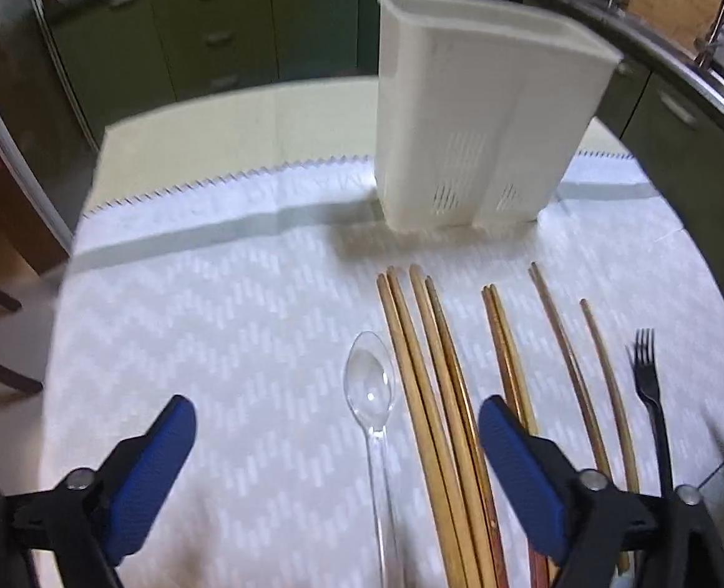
Which lies at the greater depth: the spot at pixel <372, 23> or the spot at pixel <462, 434>?
A) the spot at pixel <462, 434> B) the spot at pixel <372, 23>
Answer:
B
Is the spot at pixel <199, 286> or is the spot at pixel <243, 51> the farther one from the camera?
A) the spot at pixel <199, 286> B) the spot at pixel <243, 51>
Answer:
B
From where the camera sits, does the spot at pixel <286, 74> lie nearer than the spot at pixel <98, 392>?
A) Yes B) No
Answer:
B
How far from the camera would you say the spot at pixel <140, 387> is?
A) 206 mm B) 328 mm
Answer:
A
